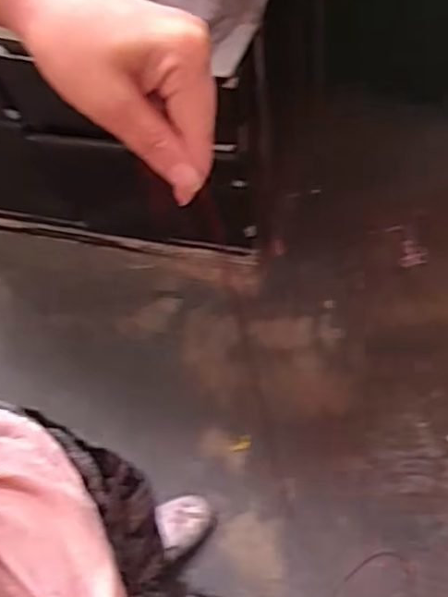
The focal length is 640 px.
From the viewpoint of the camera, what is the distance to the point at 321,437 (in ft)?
4.09

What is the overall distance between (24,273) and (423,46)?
0.97 m

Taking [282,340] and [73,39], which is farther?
[282,340]

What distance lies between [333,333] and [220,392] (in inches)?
10.55

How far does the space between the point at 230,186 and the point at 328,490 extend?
590mm

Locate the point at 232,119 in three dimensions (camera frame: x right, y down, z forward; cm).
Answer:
(1.6, -24.9, 89.5)

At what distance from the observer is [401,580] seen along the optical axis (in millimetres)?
1148

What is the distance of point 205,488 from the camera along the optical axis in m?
1.22

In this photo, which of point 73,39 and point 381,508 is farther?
point 381,508

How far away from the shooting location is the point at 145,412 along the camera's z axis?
1311 mm

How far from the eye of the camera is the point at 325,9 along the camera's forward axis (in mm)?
1266

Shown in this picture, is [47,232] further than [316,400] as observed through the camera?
Yes

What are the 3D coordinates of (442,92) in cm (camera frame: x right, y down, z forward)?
(49.0, -45.8, 136.9)

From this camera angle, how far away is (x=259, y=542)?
3.918 feet

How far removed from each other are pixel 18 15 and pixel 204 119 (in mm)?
82

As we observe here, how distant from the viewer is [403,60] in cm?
133.7

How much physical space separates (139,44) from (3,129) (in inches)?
34.37

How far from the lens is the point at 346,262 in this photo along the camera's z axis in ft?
4.51

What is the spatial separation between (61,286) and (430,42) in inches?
36.54

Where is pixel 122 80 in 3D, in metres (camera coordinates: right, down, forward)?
(-0.040, -0.090, 0.272)

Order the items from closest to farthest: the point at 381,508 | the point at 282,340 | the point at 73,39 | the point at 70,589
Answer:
the point at 73,39 < the point at 70,589 < the point at 381,508 < the point at 282,340

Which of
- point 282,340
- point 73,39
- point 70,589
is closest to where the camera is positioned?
point 73,39

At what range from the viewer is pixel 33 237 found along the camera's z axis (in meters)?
1.43
